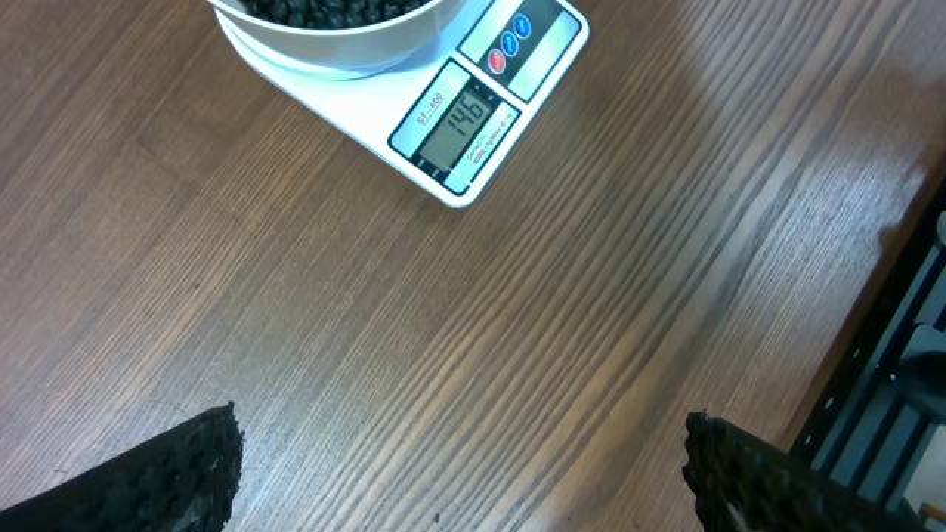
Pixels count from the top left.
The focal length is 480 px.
Q1. Is the bowl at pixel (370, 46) on the gripper's right or left side? Reply in plain English.
A1. Measured against the claw, the bowl lies left.

Q2. What's the forward offset of the scale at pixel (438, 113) from the fingertips along the tool axis? Reply in plain English.
A2. The axial distance from the jaws to the scale is 22.6 cm.

Q3. How big is the sideways gap from the hand to the scale, and which way? Reply in plain English.
A3. The lateral offset of the scale from the gripper fingertips is 2.2 cm to the left.

Q4. What advance is still needed to bring the fingertips level with the bowl? Reply in plain English.
A4. The bowl lies ahead of the gripper tips, along the gripper axis, by 16.2 cm.

Q5. How much do I need to move up or down, in my own frame, to center the gripper on the bowl? Reply in plain English.
A5. Looking through the wrist camera, the vertical separation between the gripper's forward line and the bowl is 6.7 cm up.

